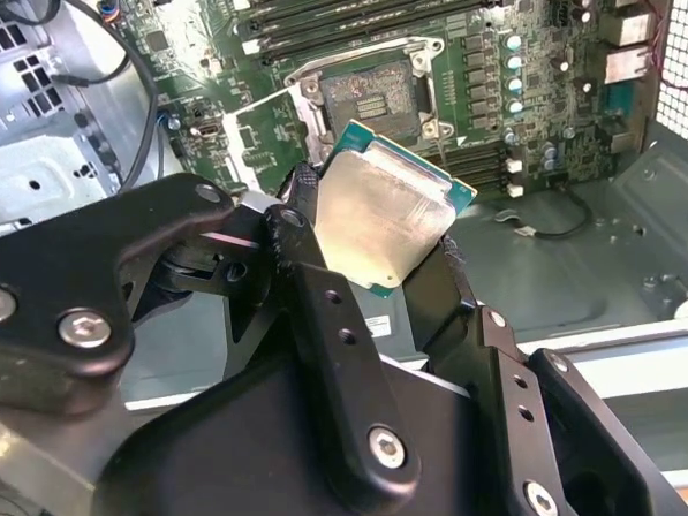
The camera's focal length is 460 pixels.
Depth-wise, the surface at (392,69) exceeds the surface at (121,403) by 9 in.
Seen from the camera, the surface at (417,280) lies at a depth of 6 in.
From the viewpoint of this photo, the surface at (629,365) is 9 in away.
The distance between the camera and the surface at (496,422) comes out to 3 in.
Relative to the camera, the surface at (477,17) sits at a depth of 11 in.
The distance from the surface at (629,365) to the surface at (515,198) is 6 in.
